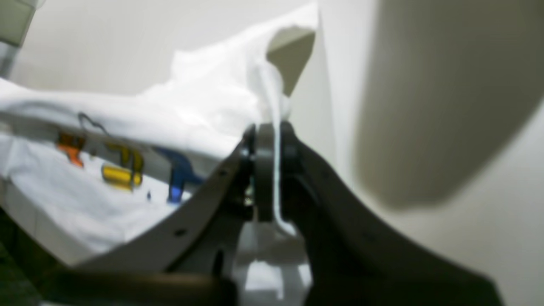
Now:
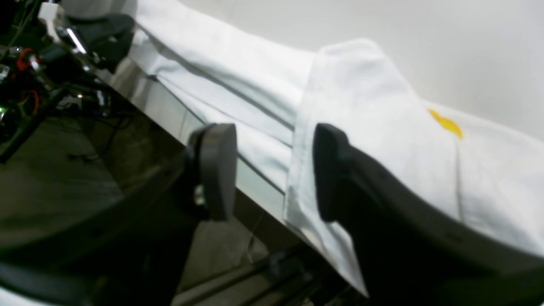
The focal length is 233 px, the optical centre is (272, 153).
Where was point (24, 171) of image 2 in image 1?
out of view
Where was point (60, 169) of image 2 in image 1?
out of view
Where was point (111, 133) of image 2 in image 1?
[10, 226]
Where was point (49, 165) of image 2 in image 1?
out of view
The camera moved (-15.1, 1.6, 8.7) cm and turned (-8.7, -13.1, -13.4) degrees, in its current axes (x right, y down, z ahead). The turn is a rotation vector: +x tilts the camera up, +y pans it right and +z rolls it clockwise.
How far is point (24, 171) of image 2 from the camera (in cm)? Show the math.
Same point in image 1: out of view, so can't triangulate
Depth ≈ 177.0 cm
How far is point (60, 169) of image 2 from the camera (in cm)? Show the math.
Same point in image 1: out of view, so can't triangulate
Depth ≈ 199.8 cm
